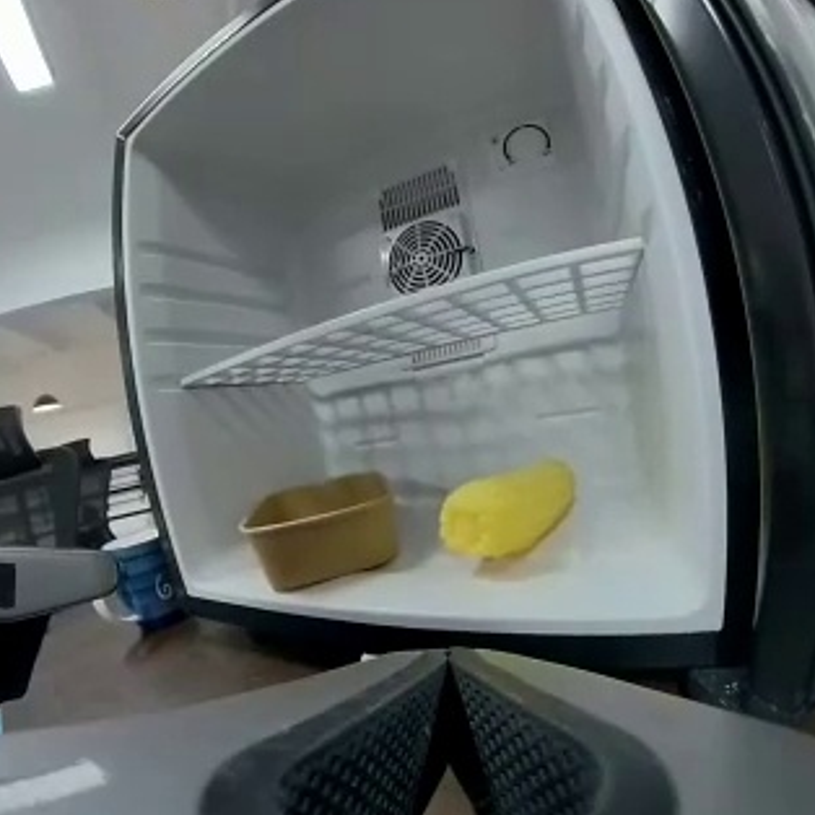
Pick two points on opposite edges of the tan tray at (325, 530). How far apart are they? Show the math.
Real size ≈ 10.3 cm
Edges: (253, 549), (396, 512)
Size in the image = √((396 - 253)² + (549 - 512)²) = 148 px
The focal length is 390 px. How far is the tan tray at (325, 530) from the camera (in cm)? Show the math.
Depth = focal length · real size / size in the image = 390 · 10.3 / 148 = 27.1 cm
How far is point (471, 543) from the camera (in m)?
0.225
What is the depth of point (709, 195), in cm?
11.6
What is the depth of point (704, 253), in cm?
12.8
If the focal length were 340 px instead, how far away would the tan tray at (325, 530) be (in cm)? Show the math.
Depth = focal length · real size / size in the image = 340 · 10.3 / 148 = 23.7 cm
